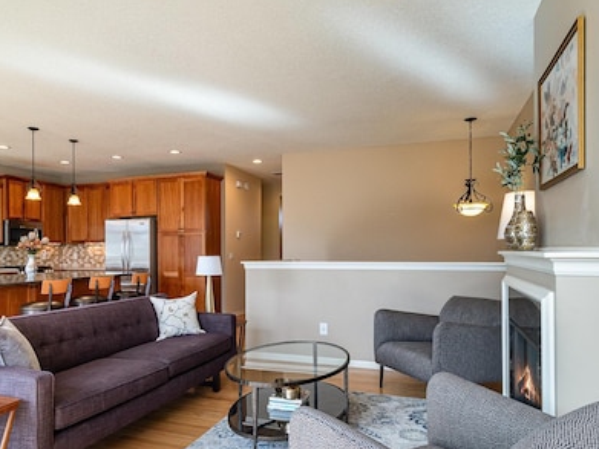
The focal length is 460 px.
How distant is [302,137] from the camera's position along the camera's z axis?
5.97 m

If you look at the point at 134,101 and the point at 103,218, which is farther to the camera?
the point at 103,218

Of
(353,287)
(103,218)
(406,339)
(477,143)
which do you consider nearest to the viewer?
(406,339)

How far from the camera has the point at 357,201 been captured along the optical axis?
6.71 meters

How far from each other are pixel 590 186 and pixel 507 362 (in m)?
1.31

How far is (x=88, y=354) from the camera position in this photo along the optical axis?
3.03 meters

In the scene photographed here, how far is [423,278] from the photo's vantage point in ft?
15.8

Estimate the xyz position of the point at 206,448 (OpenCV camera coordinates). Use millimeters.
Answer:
(-562, 1341, 2648)

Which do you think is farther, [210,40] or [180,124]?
[180,124]

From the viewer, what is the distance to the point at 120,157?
675 centimetres

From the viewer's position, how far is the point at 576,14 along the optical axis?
2265 mm

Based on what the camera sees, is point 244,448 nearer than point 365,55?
Yes

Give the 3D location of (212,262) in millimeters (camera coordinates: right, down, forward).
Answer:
(-988, 431, 5080)

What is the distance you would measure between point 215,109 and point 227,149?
6.13ft

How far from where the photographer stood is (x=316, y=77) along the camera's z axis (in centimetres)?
395

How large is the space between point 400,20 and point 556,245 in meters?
1.64

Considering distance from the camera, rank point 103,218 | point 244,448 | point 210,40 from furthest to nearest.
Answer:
1. point 103,218
2. point 210,40
3. point 244,448

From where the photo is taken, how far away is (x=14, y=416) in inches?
75.5

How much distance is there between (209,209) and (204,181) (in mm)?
429

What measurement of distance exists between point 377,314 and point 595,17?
2784 mm

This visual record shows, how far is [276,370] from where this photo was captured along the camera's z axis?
9.80ft

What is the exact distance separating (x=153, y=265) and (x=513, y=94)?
533 cm

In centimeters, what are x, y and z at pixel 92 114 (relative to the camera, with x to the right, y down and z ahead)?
(-213, -113, 460)
